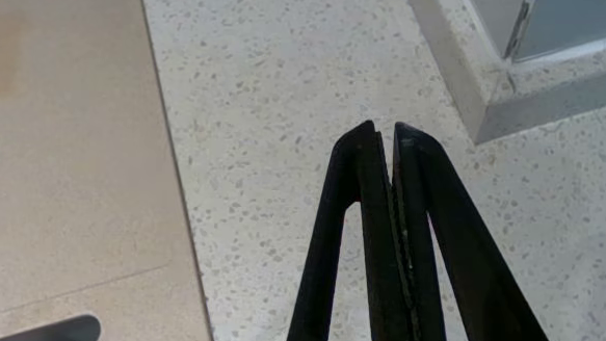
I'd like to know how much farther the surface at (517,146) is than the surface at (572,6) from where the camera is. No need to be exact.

Approximately 7 centimetres.

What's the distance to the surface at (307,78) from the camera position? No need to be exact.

Approximately 39 centimetres.

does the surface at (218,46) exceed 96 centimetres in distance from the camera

No.

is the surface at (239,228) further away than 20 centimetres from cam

Yes.

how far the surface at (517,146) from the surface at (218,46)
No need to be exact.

Approximately 18 centimetres.

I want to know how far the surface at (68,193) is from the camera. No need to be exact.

Approximately 36 centimetres.

